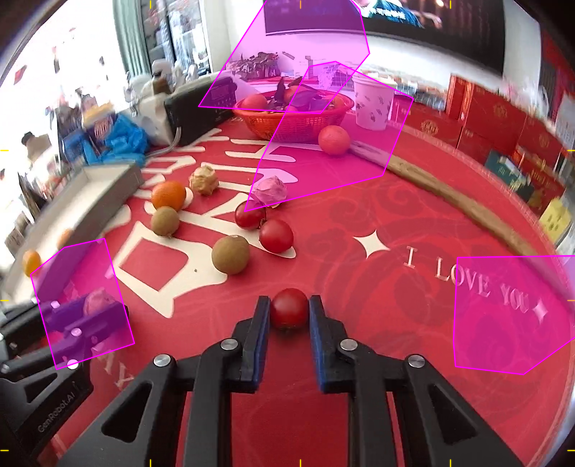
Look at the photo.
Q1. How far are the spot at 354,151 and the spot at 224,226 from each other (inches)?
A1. 6.8in.

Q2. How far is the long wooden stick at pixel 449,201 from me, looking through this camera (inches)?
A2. 7.3in.

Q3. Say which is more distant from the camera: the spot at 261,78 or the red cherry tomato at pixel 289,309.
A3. The spot at 261,78.

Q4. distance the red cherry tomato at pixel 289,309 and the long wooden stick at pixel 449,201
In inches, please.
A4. 7.8in.

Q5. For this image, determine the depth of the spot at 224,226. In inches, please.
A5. 7.1in.

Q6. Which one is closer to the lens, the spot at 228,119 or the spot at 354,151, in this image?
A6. The spot at 354,151.

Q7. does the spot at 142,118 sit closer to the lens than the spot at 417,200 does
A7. No.

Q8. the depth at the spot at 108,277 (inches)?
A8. 6.0in.

